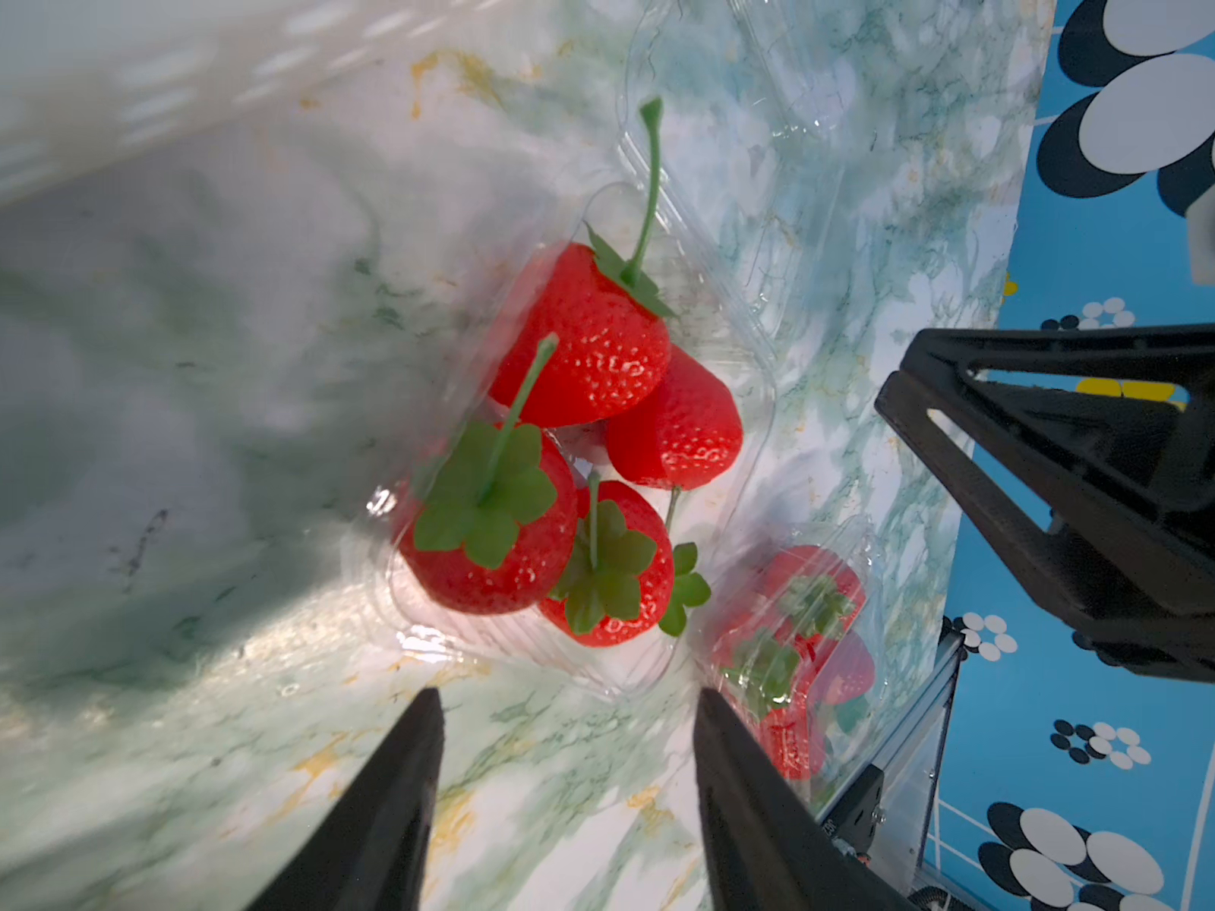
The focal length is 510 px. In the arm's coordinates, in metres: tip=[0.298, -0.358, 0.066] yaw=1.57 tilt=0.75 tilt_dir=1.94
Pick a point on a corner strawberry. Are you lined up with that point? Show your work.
Corner strawberry: pixel (486, 545)
Spot straight below the gripper: (429, 603)
Error right in the image: about -0.001 m
Error up in the image: about 0.025 m
Image right, in the arm's axes = (cos(yaw), sin(yaw)) = (cos(1.57), sin(1.57)) = (0.001, 1.000)
Image up, in the arm's axes = (-sin(yaw), cos(yaw)) = (-1.000, 0.001)
Move = error right * image right + error up * image up = -0.001 * (0.001, 1.000) + 0.025 * (-1.000, 0.001) = (-0.025, -0.001) m
New position = tip + move = (0.298, -0.358) + (-0.025, -0.001) = (0.273, -0.359) m
Length of the move = sqrt((-0.025)^2 + (-0.001)^2) = 0.025 m
Lined up (within 0.02 m)? 0.025 >= 0.02, so no
